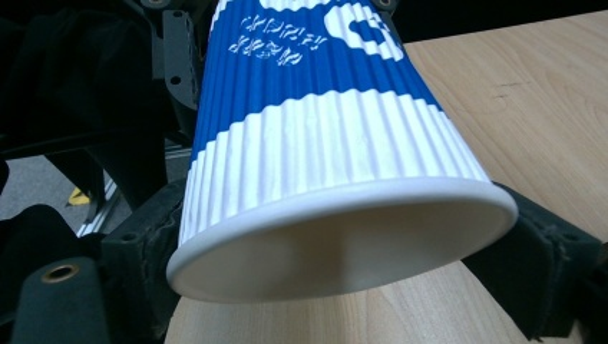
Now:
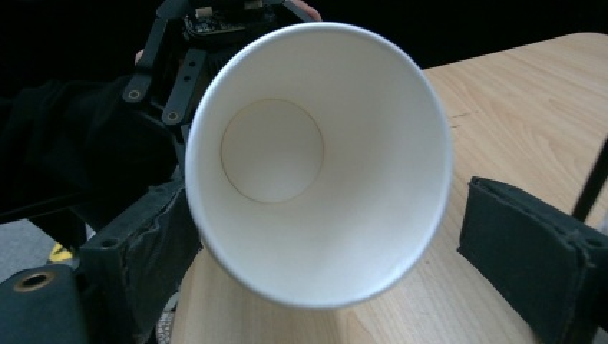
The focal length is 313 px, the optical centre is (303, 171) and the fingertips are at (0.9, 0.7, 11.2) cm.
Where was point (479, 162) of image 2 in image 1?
[528, 137]
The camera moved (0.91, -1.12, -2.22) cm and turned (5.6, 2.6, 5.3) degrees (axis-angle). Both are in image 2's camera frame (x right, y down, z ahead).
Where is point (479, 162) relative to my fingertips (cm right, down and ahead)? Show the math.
Match in image 1: (528, 137)
Lens distortion: small
With the camera's turn undone = (528, 137) rotated by (-5.6, -2.6, -5.3) degrees = (503, 149)
Shift in x = 503 - 479 = 24 px
Pixels from centre = 503 - 303 = 200 px
Depth = (focal length * move right - pixels from centre * move ahead) / shift = (313 * 0.91 - 200 * (-2.22)) / 24 = (284.83 - (-444)) / 24 = 728.83 / 24 = 30.4 cm
Right of the camera ≈ 17.3 cm
Down from the camera ≈ -0.9 cm
Offset = (right, down, depth) - fingertips = (17.3, -0.9, 30.4) - (0.9, 0.7, 11.2) = (16.4, -1.6, 19.2) cm
Between the fingers? no
